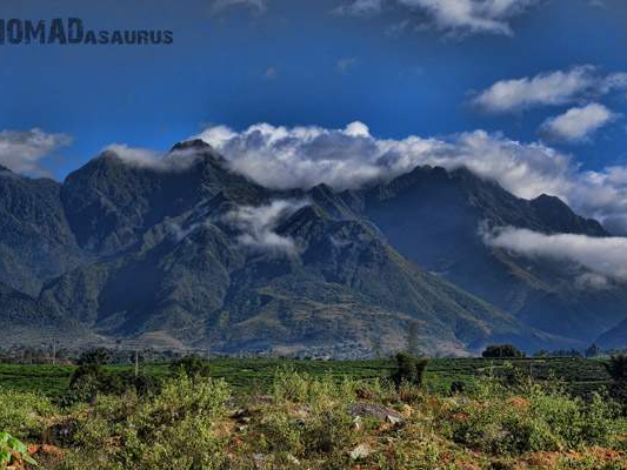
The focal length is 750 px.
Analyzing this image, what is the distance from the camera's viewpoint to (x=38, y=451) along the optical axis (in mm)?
20832

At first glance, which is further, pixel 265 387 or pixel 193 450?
pixel 265 387

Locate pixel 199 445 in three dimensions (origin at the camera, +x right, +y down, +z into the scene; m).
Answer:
(-2.76, 5.11, 18.08)

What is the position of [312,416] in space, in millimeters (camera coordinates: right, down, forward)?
(-35, 5183, 21361)

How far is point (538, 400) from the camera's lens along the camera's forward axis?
22767mm

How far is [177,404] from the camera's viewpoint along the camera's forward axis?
73.4 ft

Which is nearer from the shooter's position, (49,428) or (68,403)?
(49,428)

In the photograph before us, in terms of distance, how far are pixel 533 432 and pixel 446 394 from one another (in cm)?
1324

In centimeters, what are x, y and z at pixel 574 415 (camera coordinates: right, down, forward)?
(768, 532, 2220)

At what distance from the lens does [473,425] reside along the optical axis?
21586mm

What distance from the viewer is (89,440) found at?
21184 millimetres

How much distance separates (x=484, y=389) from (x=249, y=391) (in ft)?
31.6

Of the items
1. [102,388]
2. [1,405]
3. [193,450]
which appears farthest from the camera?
[102,388]

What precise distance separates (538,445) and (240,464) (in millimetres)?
8160

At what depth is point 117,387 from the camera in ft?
198

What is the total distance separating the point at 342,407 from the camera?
21.7 meters

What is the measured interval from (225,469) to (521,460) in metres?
7.70

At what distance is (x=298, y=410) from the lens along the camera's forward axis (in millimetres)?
23291

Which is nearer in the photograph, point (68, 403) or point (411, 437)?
point (411, 437)

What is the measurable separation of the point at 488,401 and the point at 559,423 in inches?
93.3

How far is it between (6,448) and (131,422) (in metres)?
5.72

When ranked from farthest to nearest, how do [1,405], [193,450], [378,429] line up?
[1,405] > [378,429] > [193,450]

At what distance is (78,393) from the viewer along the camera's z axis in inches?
1296
